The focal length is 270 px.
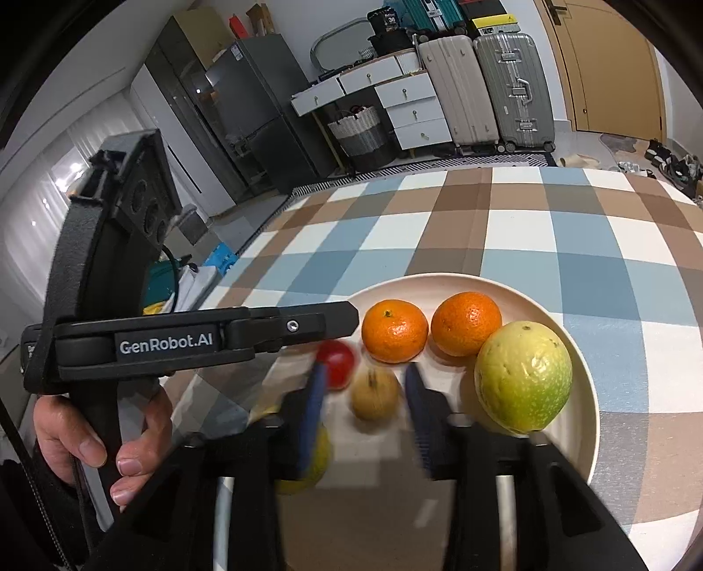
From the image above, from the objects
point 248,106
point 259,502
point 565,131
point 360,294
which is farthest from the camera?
point 248,106

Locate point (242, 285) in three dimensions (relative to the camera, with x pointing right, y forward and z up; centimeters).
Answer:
(-16.6, 34.3, 2.6)

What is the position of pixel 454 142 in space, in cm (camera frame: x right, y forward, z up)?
(54.4, 135.6, 97.8)

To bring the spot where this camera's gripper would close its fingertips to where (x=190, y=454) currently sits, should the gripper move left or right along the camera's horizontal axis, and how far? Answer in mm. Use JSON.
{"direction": "left", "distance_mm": 51}

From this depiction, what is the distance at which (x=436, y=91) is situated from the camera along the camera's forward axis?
43.91 inches

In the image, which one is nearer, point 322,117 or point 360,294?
point 360,294

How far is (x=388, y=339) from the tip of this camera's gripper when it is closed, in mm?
35

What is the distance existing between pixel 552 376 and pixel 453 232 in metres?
0.184

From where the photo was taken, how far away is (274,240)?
1.312 ft

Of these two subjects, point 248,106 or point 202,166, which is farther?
point 202,166

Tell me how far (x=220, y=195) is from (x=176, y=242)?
6.426 feet

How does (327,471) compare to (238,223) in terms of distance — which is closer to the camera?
(327,471)

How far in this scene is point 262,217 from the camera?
2023mm

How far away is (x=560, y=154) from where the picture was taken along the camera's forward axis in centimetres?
102.5

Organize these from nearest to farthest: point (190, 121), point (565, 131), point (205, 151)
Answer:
point (565, 131) < point (190, 121) < point (205, 151)

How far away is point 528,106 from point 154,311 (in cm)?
182.8

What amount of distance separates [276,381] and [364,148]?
1.780m

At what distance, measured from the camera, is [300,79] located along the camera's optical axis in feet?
5.098

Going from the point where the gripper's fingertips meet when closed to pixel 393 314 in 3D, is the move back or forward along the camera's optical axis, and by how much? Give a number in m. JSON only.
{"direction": "forward", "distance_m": 0.030}

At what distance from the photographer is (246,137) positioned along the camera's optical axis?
1762mm

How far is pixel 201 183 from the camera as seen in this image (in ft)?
8.273

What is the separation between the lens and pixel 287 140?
1.694m

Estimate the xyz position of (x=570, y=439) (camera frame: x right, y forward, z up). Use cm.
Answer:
(9.8, 8.8, -6.4)

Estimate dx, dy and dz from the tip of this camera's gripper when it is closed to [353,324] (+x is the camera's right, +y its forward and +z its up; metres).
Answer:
(-0.007, 0.018, 0.026)

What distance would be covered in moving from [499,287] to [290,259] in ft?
0.853

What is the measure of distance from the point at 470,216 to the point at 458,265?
0.242 feet

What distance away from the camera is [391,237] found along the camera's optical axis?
27.6cm
